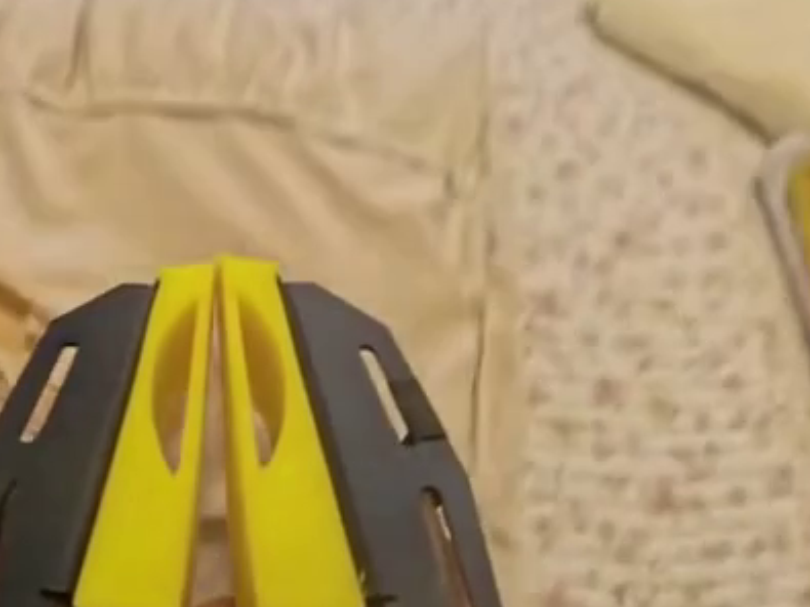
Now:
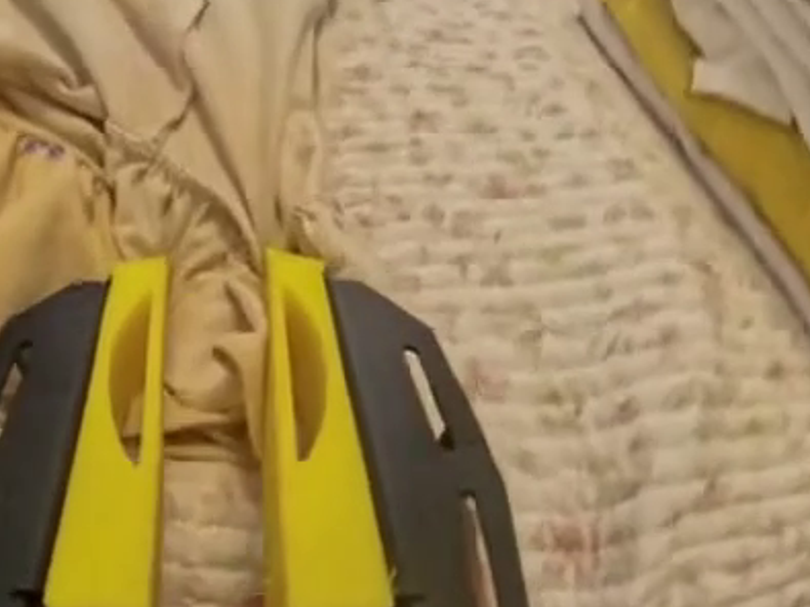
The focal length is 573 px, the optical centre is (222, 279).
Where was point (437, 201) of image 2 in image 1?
[610, 515]
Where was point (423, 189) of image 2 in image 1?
[599, 497]
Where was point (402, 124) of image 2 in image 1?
[589, 397]
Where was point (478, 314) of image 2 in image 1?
out of view
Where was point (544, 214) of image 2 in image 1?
[698, 534]
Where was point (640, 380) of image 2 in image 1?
out of view
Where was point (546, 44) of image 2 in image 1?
[731, 261]
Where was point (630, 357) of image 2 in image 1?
out of view
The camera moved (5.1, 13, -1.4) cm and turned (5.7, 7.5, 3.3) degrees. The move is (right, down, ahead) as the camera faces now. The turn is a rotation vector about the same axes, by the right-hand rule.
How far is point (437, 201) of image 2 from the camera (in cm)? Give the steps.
Match in image 1: (610, 515)
Lens distortion: too large to triangulate
Estimated depth ≈ 20.3 cm
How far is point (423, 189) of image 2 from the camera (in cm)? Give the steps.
Match in image 1: (599, 497)
Lens distortion: too large to triangulate
Estimated depth ≈ 20.9 cm
